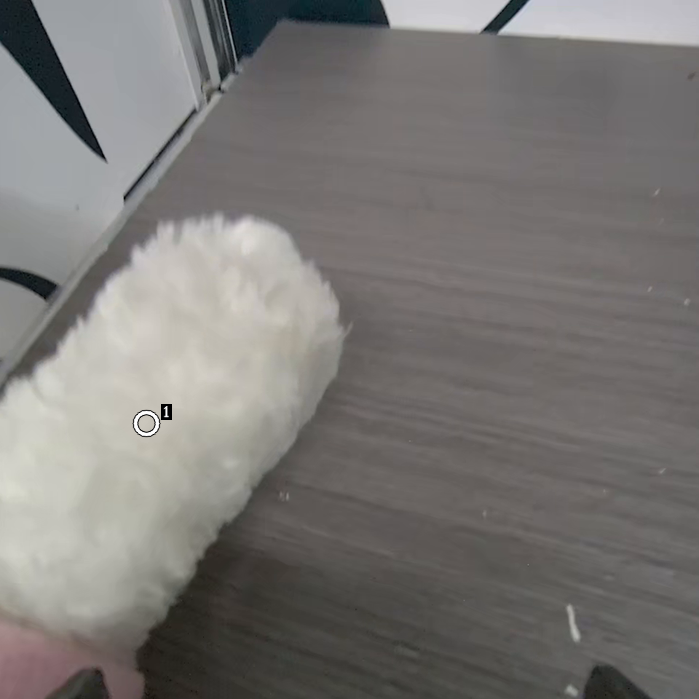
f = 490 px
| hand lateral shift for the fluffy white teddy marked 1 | 4.2 cm to the left |
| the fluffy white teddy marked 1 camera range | 10.8 cm |
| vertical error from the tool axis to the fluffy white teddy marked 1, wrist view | 3.9 cm up |
